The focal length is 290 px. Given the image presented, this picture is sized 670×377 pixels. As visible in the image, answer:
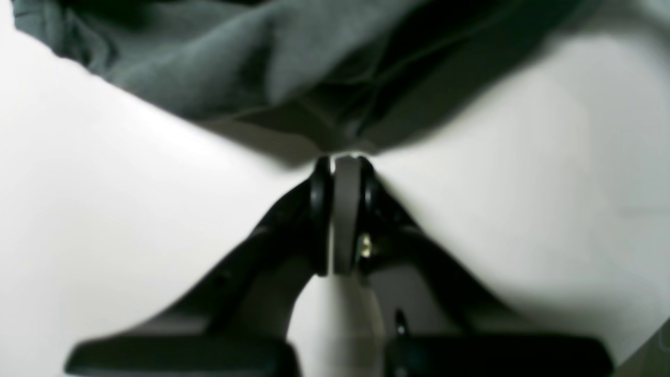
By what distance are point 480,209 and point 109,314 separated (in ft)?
0.606

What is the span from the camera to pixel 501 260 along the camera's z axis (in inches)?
5.26

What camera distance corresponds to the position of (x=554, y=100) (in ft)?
0.423

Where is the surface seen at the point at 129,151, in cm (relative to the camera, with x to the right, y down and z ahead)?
(-10.0, -1.9, 13.3)

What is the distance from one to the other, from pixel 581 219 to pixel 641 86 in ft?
0.220

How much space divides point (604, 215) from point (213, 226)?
0.184 metres

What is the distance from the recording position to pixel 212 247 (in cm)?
13.5

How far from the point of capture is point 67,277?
13.6cm

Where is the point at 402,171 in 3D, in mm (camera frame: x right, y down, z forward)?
(28, -9, 128)

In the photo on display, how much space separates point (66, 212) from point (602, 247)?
10.09 inches

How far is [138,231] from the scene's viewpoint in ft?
0.442

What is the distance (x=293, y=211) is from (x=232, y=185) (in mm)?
59

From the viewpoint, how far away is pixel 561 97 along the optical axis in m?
0.129

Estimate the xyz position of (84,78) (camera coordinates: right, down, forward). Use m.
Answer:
(-0.121, -0.053, 0.132)

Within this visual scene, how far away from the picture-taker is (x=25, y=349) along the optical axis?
0.449 ft

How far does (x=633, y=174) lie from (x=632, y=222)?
23 millimetres

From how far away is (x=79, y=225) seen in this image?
0.135 metres

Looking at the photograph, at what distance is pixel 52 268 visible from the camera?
0.445 ft
